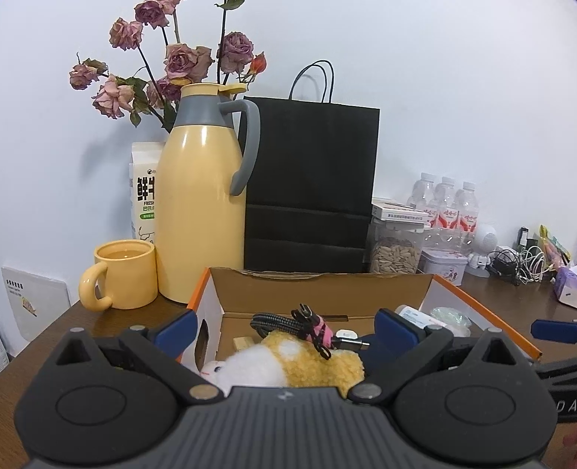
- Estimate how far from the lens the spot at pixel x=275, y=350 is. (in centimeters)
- 21.9 cm.
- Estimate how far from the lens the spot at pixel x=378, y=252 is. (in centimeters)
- 51.1 cm.
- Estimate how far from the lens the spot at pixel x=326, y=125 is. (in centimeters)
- 47.0 cm.
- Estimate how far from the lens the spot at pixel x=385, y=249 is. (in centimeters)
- 50.6 cm.
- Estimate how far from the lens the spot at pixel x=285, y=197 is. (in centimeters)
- 50.0 cm.
